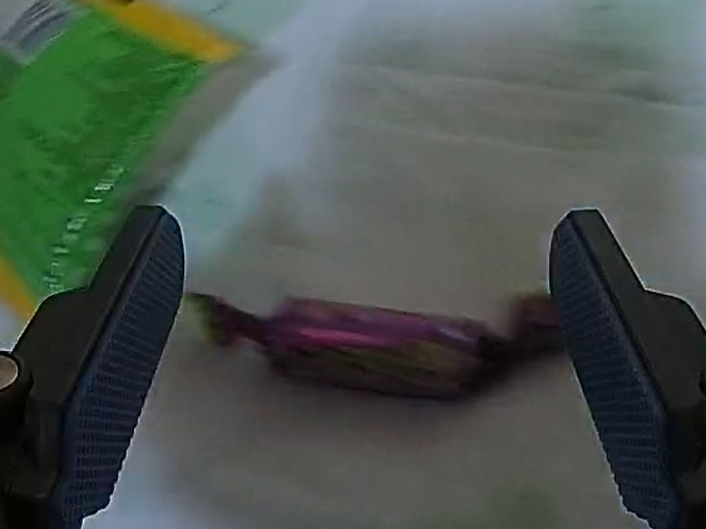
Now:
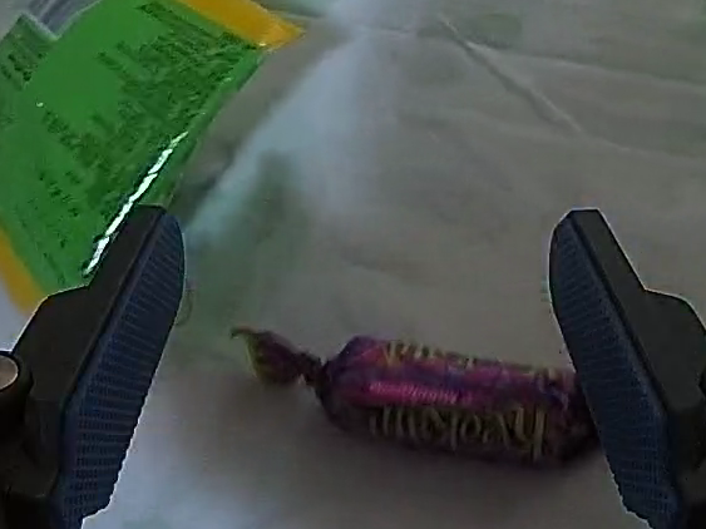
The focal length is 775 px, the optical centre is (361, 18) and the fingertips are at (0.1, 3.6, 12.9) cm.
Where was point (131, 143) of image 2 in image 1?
[97, 142]
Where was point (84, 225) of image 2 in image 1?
[57, 212]
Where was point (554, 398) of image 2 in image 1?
[463, 341]
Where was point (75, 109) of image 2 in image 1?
[48, 119]
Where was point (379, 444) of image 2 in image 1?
[313, 385]
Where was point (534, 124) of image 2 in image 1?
[438, 129]
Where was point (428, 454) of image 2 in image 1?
[357, 392]
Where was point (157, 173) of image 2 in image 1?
[121, 167]
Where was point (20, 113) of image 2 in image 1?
out of view
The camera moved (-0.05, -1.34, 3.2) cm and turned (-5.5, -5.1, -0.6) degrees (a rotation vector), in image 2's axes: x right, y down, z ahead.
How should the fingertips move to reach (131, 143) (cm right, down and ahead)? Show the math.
In image 1: (97, 142)
Lens distortion: large, but it has little effect on this depth
Corrected for the turn = (97, 142) rotated by (5.5, 5.1, 0.6) degrees = (173, 62)
Disparity in y = 62 - 143 = -81 px
Pixels from centre = 62 - 18 = 44 px
Depth = (focal length * move down - pixels from centre * move ahead) / disparity = (775 * (-1.34) - 44 * 3.2) / (-81) = (-1038.5 - 140.8) / (-81) = -1179.3 / (-81) = 14.6 cm
Right of the camera ≈ -4.5 cm
Down from the camera ≈ 2.5 cm
Offset = (right, down, depth) - fingertips = (-4.5, 2.5, 14.6) - (0.1, 3.6, 12.9) = (-4.6, -1.1, 1.7) cm
Between the fingers? no
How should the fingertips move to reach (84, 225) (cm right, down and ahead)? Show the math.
In image 1: (57, 212)
Lens distortion: large, but it has little effect on this depth
Corrected for the turn = (57, 212) rotated by (5.5, 5.1, 0.6) degrees = (137, 127)
Disparity in y = 127 - 225 = -98 px
Pixels from centre = 127 - 18 = 109 px
Depth = (focal length * move down - pixels from centre * move ahead) / disparity = (775 * (-1.34) - 109 * 3.2) / (-98) = (-1038.5 - 348.8) / (-98) = -1387.3 / (-98) = 14.2 cm
Right of the camera ≈ -5.5 cm
Down from the camera ≈ 4.1 cm
Offset = (right, down, depth) - fingertips = (-5.5, 4.1, 14.2) - (0.1, 3.6, 12.9) = (-5.6, 0.5, 1.3) cm
Between the fingers? no
